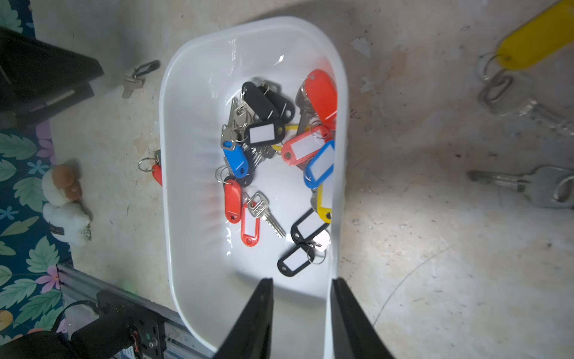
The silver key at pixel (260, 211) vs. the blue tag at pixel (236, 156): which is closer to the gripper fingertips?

silver key

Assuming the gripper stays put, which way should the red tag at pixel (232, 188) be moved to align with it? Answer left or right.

right

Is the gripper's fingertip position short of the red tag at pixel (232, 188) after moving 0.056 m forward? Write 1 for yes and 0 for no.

1

